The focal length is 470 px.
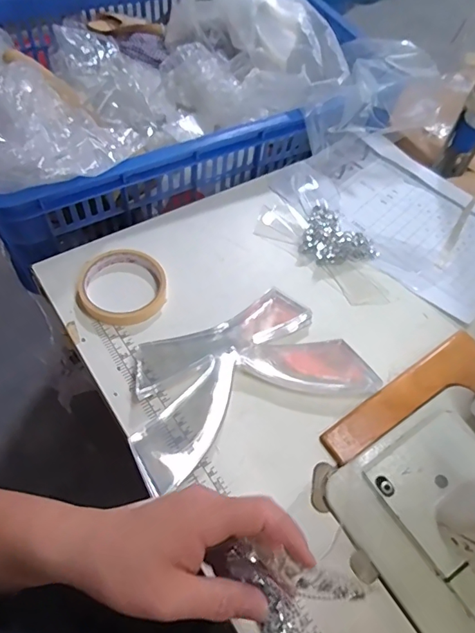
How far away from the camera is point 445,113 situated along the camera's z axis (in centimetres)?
71.9

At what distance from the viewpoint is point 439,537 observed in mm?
377

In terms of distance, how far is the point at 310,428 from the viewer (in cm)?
43.6

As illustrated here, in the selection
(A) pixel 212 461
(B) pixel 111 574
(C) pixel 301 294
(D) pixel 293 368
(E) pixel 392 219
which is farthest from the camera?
(E) pixel 392 219

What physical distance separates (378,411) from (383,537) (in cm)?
10.9

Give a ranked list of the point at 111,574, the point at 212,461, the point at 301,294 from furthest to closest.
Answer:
the point at 301,294
the point at 212,461
the point at 111,574

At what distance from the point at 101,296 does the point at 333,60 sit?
46.0 cm

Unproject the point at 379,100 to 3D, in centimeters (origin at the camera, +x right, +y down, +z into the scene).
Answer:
(19.3, -29.5, 63.7)

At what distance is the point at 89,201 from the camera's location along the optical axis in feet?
1.795

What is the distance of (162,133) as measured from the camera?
0.627 m

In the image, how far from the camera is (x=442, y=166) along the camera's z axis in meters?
0.666

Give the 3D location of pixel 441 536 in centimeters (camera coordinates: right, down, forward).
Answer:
(16.4, 17.7, 37.6)

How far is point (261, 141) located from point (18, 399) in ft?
3.001

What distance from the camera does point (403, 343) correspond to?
502 millimetres

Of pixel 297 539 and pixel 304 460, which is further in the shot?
pixel 304 460

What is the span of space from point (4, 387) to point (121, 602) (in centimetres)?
107.0

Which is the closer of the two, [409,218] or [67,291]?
[67,291]

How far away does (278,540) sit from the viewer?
0.852ft

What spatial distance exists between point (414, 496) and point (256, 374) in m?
0.172

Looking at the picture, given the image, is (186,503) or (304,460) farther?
(304,460)

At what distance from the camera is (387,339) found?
503 millimetres

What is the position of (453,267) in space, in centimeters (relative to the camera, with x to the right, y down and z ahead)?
(26.1, -5.9, 56.5)

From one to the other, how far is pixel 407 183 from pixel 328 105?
0.151 meters
